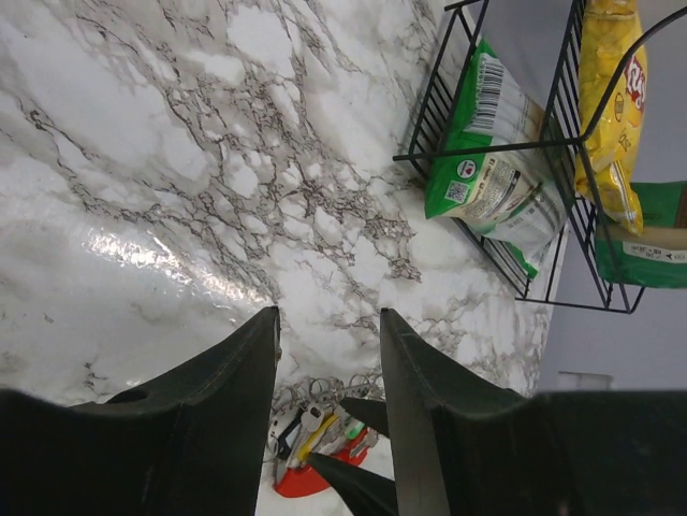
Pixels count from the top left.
Relative to the surface at x=419, y=152, the surface at x=520, y=372 is further back by 34.9 cm.
The distance from the camera to the surface at x=87, y=300 is 22.1 cm.
The camera sees the surface at x=336, y=48 at a depth of 34.3 cm.
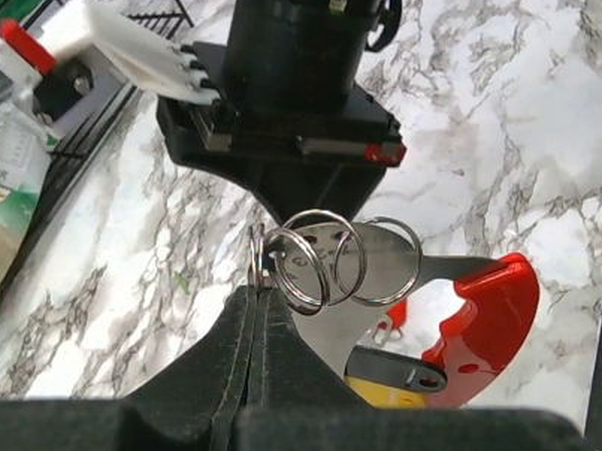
Relative to the surface at x=254, y=57, the surface at x=79, y=230 is further back by 30.7 cm.
The distance from the camera to the surface at x=548, y=299 is 36.7 cm.
The camera sees the surface at x=212, y=277 at a depth of 45.7 cm.
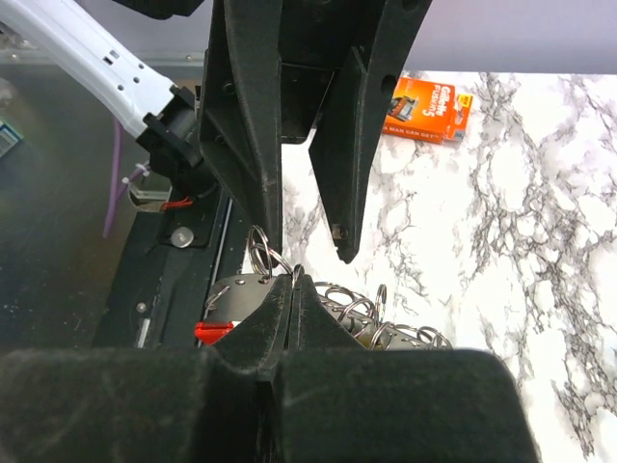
Relative to the surface at x=450, y=330, the surface at x=597, y=18 is further back by 13.4 cm.
The distance from the camera to the surface at x=92, y=252 is 50.3 cm.
The camera sees the surface at x=184, y=236 at a depth of 50.1 cm.
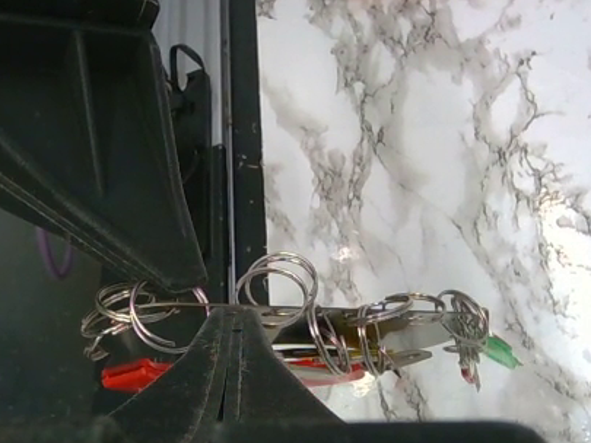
Relative to the surface at x=41, y=110, the surface at x=374, y=165 is further back by 29.1 cm.
The distance from the camera to the surface at x=26, y=381 is 49.5 cm.
The camera sees the surface at x=215, y=41 at a depth of 57.4 cm.
